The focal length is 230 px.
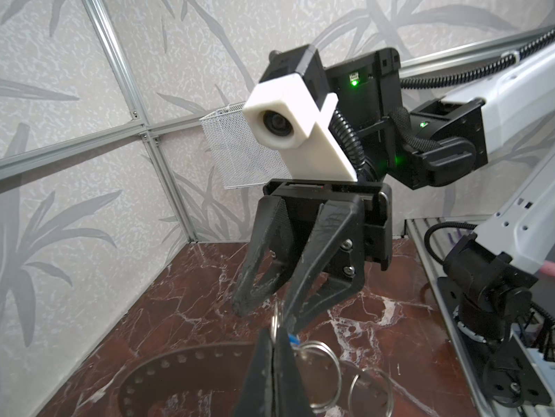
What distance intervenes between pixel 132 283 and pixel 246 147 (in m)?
0.483

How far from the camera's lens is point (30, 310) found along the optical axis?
45.4cm

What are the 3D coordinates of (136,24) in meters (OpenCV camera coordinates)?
(-0.368, -0.449, 0.602)

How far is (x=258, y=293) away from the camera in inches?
6.28

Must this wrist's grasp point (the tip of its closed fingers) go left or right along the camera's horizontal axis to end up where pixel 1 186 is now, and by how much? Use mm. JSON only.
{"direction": "left", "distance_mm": 513}

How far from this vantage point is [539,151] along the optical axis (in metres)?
0.520

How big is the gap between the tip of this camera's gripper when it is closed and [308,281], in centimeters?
4.3

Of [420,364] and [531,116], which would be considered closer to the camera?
[531,116]

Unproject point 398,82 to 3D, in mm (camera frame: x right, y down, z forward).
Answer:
(105, -101, 203)

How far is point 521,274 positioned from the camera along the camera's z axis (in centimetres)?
29.2

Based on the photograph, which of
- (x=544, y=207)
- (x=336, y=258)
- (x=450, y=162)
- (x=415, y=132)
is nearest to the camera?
(x=336, y=258)

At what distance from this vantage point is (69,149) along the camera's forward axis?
50.7 centimetres

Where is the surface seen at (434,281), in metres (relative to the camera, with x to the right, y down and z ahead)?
(0.316, 0.138, 0.476)

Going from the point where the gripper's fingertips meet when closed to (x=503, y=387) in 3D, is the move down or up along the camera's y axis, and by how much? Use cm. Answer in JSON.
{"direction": "down", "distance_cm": 16.9}

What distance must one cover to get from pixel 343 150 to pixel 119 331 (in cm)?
64.5

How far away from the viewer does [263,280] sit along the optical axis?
0.569 ft

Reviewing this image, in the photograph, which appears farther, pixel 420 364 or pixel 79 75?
pixel 79 75

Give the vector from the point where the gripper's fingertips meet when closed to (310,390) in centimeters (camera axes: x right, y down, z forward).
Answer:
(3.1, 9.8, 11.1)

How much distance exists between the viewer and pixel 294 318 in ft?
0.415

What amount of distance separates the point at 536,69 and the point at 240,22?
54.9cm

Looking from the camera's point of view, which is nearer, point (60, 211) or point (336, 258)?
point (336, 258)

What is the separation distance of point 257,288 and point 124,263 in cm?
64.2

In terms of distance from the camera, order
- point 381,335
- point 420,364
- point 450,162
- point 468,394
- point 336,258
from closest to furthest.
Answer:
point 336,258 < point 450,162 < point 468,394 < point 420,364 < point 381,335

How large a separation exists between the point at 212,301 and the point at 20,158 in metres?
0.455

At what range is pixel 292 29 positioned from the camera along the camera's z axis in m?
0.529

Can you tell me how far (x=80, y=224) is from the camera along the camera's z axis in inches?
21.63

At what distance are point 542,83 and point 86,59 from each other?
2.769ft
